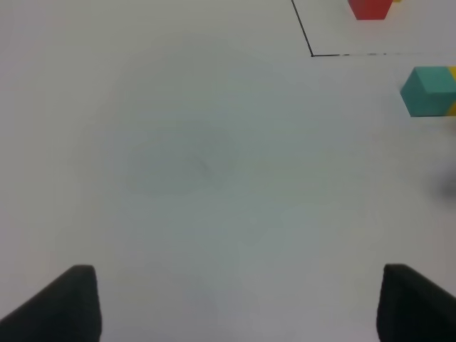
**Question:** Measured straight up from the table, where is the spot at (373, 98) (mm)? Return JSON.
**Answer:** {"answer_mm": 0}

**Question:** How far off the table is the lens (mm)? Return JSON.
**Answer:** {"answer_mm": 335}

